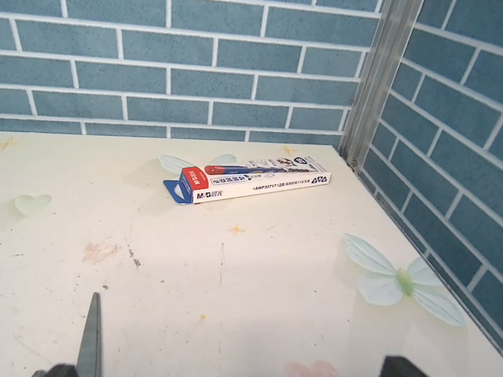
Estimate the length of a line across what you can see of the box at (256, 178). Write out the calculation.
Physical size: about 20.5 cm
Opposite edges: (167, 188), (326, 171)
Size in the image = sqrt((326 - 167)^2 + (188 - 171)^2) = 160 px
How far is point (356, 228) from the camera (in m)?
0.344
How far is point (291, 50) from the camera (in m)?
0.430
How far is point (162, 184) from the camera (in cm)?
37.3
